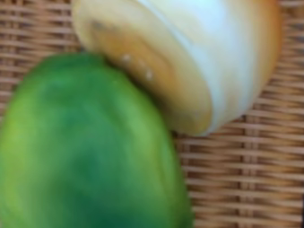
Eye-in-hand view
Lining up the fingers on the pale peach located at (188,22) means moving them 3 cm right and 3 cm up.
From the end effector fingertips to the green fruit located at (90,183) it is 4 cm.
